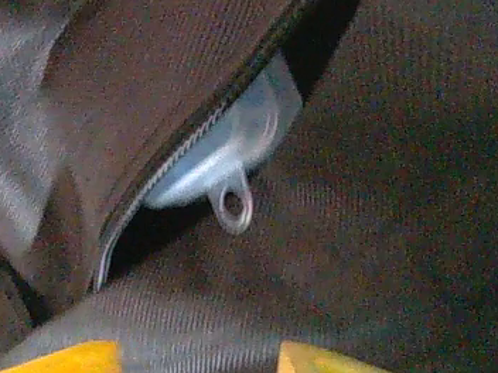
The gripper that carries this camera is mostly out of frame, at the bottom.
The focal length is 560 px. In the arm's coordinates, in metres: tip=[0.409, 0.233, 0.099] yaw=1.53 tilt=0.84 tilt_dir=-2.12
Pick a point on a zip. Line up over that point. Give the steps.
Zip: pixel (309, 0)
Where the gripper would land: (269, 337)
Gap right in the picture: about 0.017 m
Gap up in the picture: about 0.060 m
Picture right, in the arm's axes = (cos(yaw), sin(yaw)) = (cos(1.53), sin(1.53)) = (0.041, 0.999)
Picture up, in the arm's axes = (-sin(yaw), cos(yaw)) = (-0.999, 0.041)
Move = gap right * picture right + gap up * picture up = 0.017 * (0.041, 0.999) + 0.060 * (-0.999, 0.041) = (-0.059, 0.019) m
Goal = tip + move = (0.409, 0.233) + (-0.059, 0.019) = (0.350, 0.252) m
Length of the move = sqrt((-0.059)^2 + 0.019^2) = 0.062 m
Lined up before the move (within 0.02 m)? 0.062 >= 0.02, so no
